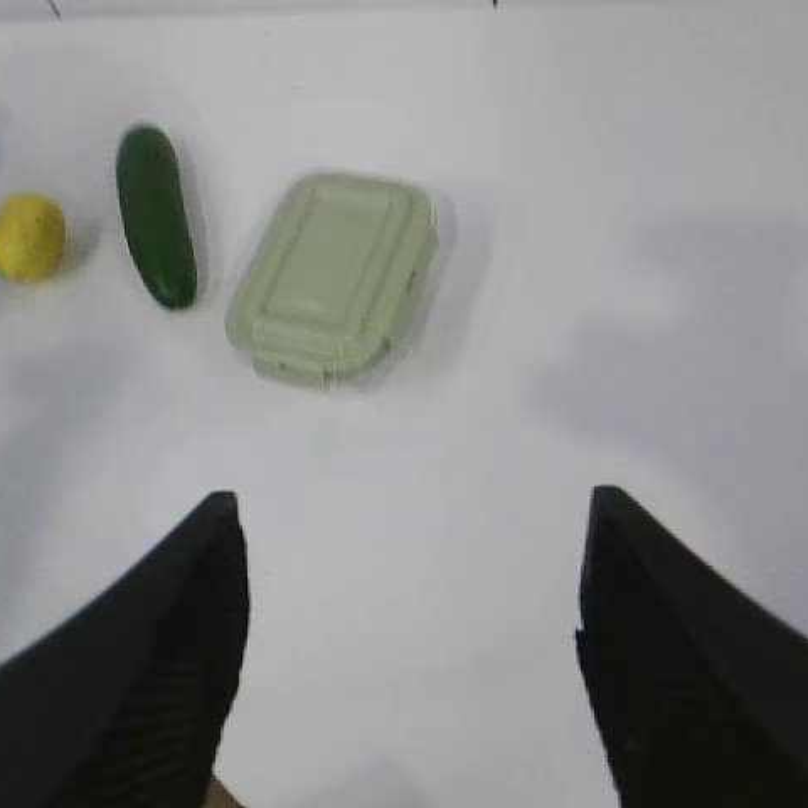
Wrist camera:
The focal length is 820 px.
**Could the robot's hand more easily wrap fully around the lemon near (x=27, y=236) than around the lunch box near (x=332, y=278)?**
yes

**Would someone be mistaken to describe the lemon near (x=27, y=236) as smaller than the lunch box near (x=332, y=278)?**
no

